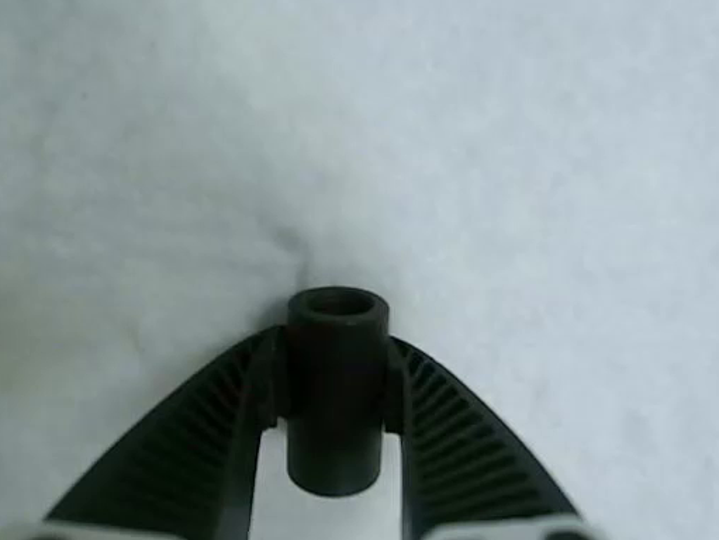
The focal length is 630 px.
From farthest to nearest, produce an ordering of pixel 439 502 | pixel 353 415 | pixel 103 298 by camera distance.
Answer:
pixel 103 298
pixel 353 415
pixel 439 502

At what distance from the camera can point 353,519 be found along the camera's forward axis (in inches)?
6.51

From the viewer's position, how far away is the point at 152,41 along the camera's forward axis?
5.27 inches

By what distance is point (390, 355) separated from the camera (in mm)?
131

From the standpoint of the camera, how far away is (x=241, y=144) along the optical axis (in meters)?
0.142

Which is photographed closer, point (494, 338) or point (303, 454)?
point (303, 454)

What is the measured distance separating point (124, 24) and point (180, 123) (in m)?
0.023

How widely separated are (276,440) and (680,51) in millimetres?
139

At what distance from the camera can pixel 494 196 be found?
0.511 ft

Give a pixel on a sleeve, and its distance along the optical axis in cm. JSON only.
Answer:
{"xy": [338, 397], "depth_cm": 12.7}

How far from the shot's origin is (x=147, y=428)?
0.330 ft

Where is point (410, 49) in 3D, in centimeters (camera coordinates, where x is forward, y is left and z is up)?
(14.2, -1.1, 4.9)

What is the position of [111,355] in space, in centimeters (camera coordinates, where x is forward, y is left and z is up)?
(15.4, 6.0, -2.1)

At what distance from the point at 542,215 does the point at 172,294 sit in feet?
0.304

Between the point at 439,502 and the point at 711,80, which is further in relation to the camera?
the point at 711,80

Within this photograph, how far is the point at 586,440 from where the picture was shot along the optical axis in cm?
17.4

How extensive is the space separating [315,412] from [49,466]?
0.248ft

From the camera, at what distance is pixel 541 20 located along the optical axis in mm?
147
